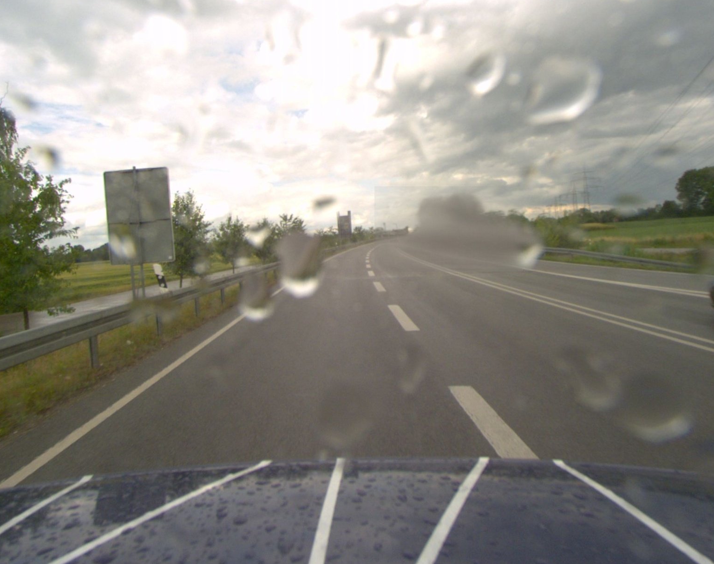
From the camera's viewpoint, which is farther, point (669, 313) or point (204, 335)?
point (669, 313)

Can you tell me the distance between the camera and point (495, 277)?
18.4 meters

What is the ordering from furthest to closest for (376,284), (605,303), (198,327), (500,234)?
1. (500,234)
2. (376,284)
3. (605,303)
4. (198,327)

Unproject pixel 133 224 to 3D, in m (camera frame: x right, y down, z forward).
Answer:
(-5.42, -1.39, 10.00)

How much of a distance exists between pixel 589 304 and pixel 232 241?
2590 centimetres

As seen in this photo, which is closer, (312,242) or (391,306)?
(391,306)

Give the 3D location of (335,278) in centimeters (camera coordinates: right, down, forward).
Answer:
(-97, -15, 1879)

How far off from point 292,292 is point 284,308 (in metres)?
3.52

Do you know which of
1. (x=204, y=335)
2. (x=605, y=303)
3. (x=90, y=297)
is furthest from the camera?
(x=90, y=297)

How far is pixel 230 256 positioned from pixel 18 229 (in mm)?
19654

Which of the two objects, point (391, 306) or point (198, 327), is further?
point (391, 306)

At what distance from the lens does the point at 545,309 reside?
10.3 meters

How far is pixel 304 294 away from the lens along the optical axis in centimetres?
1386

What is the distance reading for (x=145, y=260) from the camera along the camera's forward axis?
398 inches

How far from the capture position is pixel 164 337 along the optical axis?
803cm

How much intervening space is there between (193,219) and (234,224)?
412 inches

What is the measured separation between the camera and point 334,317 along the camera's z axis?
9.60 metres

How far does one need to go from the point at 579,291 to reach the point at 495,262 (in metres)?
14.8

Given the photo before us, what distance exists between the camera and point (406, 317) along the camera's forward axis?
31.1 ft

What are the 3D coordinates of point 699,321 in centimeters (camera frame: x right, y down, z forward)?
(651, 73, 837)

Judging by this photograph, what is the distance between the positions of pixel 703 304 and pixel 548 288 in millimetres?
4405

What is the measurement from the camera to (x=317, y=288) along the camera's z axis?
15476mm

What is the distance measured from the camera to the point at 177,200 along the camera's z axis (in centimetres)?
2095
